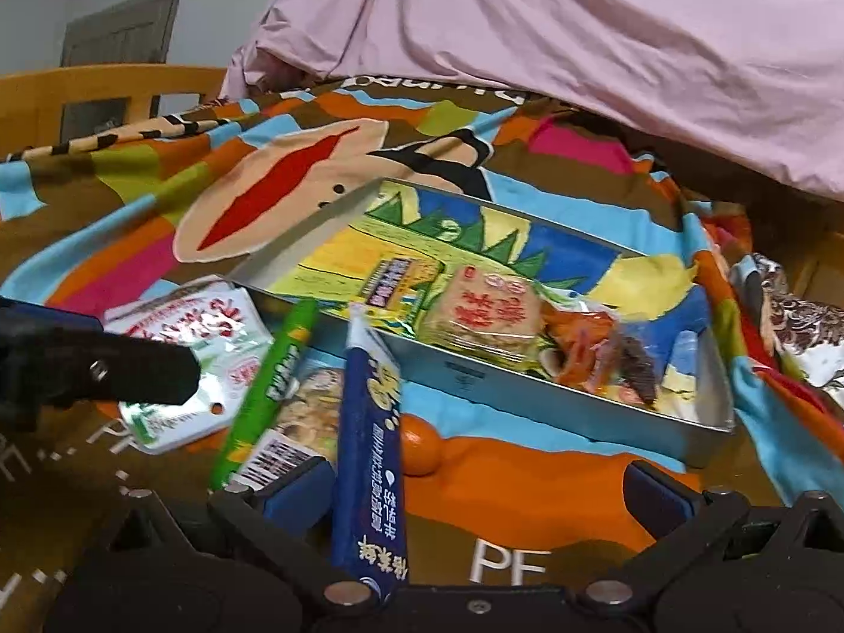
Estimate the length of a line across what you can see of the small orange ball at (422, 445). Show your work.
Physical size: about 2.8 cm
Edge pixels: (422, 420), (422, 476)
Size in pixels = 476 - 420 = 56 px
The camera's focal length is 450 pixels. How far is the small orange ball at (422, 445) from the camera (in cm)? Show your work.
Distance = focal length * physical size / size in pixels = 450 * 2.8 / 56 = 22.5 cm
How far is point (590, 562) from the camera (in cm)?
17.3
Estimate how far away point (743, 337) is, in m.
0.36
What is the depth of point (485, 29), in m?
0.62
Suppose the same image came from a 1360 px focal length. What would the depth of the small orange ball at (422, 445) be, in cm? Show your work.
Distance = focal length * physical size / size in pixels = 1360 * 2.8 / 56 = 68.0 cm
